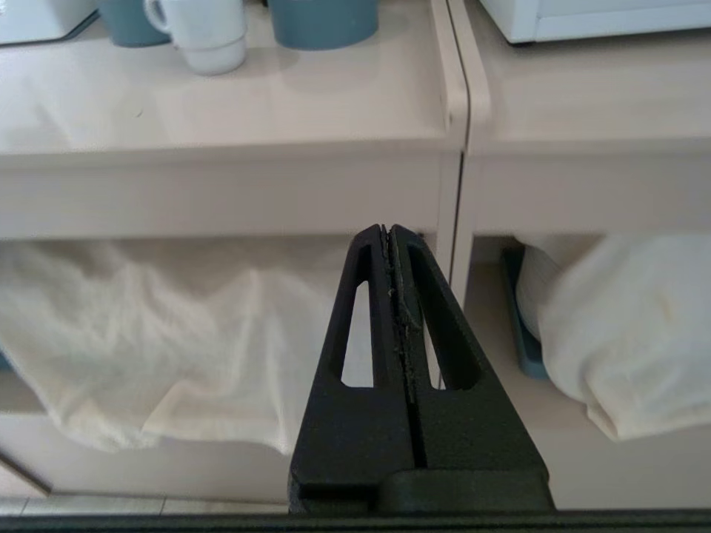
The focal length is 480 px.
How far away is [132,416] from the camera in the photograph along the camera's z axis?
0.772m

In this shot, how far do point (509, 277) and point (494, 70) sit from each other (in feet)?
1.666

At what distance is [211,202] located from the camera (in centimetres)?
43.0

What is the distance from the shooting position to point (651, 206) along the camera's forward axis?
0.407m

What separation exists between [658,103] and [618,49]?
0.100 meters

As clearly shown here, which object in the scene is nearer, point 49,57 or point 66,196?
point 66,196

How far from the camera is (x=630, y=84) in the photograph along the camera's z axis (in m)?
0.408

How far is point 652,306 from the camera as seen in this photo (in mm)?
632

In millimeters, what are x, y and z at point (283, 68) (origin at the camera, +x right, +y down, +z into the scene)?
(-73, -199, 481)

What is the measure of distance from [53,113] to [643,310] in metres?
0.719

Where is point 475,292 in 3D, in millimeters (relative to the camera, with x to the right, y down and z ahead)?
(219, 46, 888)

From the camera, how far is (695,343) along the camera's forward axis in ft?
2.144

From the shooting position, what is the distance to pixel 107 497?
1.066 metres

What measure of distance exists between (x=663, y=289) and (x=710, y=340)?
11.4cm

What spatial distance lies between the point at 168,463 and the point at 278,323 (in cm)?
43.0

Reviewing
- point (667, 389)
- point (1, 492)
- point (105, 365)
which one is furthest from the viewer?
point (1, 492)

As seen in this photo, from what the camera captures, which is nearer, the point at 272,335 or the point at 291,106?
the point at 291,106

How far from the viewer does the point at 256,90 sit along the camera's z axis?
17.67 inches

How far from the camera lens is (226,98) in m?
0.441

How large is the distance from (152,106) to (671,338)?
696mm

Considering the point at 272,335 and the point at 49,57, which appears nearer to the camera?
the point at 49,57

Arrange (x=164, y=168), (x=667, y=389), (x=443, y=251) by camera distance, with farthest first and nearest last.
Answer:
1. (x=667, y=389)
2. (x=443, y=251)
3. (x=164, y=168)

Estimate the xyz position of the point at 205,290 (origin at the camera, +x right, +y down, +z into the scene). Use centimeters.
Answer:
(-21.6, 3.4, 68.9)
